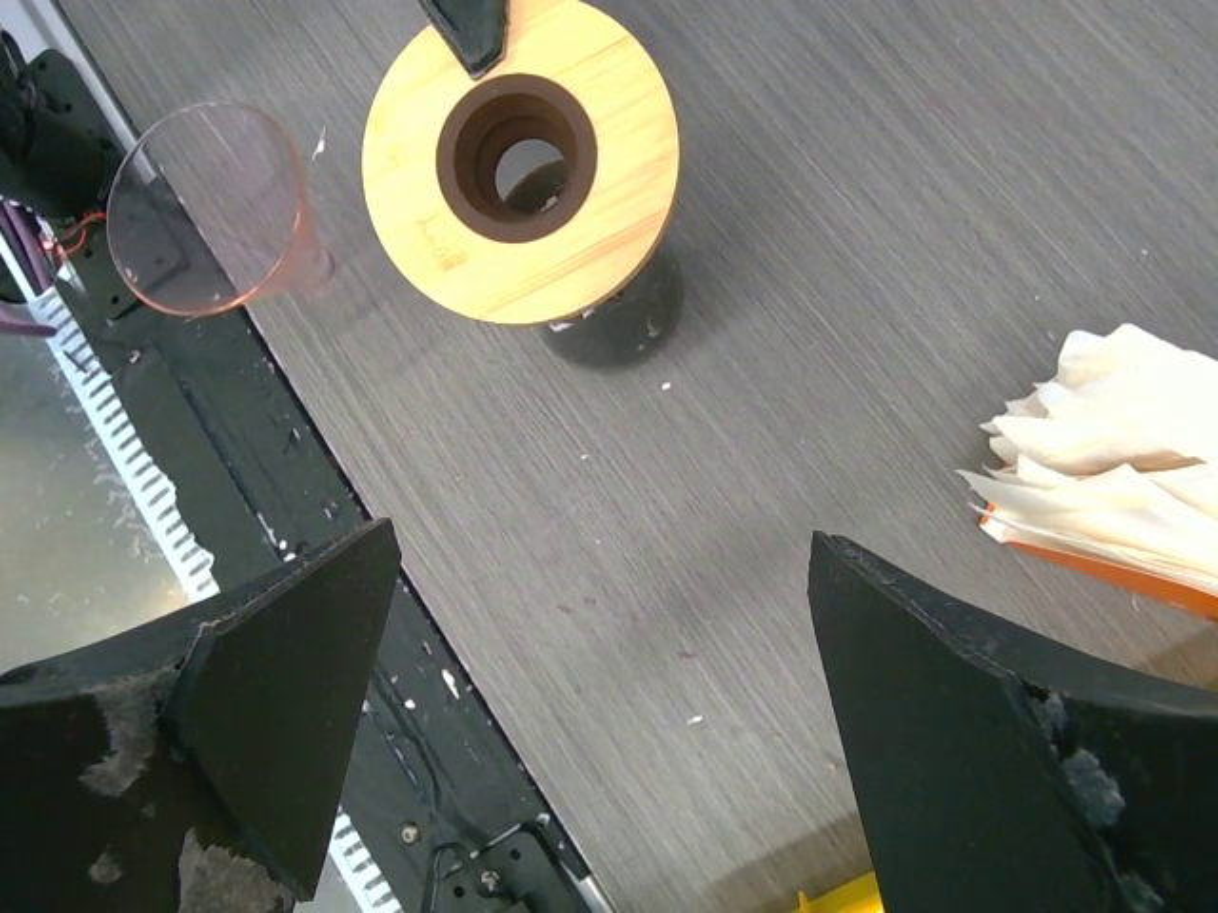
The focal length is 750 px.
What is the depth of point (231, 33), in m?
0.501
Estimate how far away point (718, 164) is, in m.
0.433
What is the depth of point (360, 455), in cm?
45.8
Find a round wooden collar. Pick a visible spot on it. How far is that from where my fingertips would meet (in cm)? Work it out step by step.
Where the fingertips would meet: at (597, 546), depth ≈ 14.9 cm
Round wooden collar: at (577, 86), depth ≈ 26.8 cm
Ahead = object depth − fingertip depth = 26.8 − 14.9 = 11.9 cm
Right of the fingertips ≈ -1.0 cm
Down from the fingertips ≈ -15.1 cm
Straight-line distance = √(ahead² + right² + down²) = √(11.9² + (-1.0)² + (-15.1)²) = 19.3 cm
